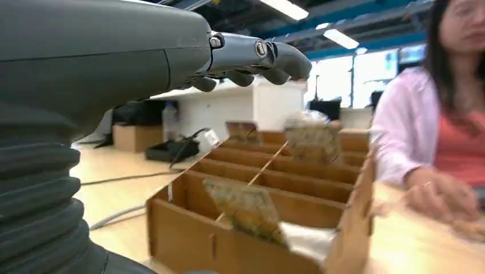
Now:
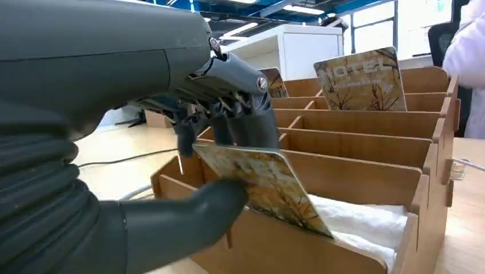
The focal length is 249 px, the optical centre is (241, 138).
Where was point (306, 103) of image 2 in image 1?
[275, 151]
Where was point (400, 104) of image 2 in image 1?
[339, 160]
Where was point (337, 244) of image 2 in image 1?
[290, 251]
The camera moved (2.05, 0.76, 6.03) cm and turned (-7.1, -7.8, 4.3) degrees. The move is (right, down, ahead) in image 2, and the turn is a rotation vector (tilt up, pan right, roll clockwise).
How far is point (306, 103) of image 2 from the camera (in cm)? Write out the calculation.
In image 1: (275, 151)
Lens distortion: small
Corrected for the turn = (275, 151) rotated by (7.1, 7.8, -4.3) degrees = (310, 116)
Disparity in y = 116 − 103 = 13 px
Pixels from centre = 116 − 138 = -22 px
Depth = (focal length × move down − pixels from centre × move ahead) / disparity = (249 × 0.76 − (-22) × 6.03) / 13 = (189.24 − (-132.66)) / 13 = 321.9 / 13 = 24.8 cm
